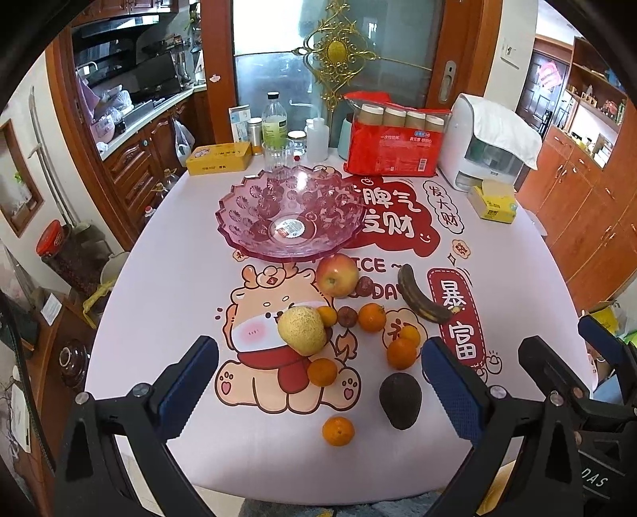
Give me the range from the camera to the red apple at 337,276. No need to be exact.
37 cm.
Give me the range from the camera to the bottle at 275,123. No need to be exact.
59 cm.
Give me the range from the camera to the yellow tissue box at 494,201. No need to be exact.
54 cm.
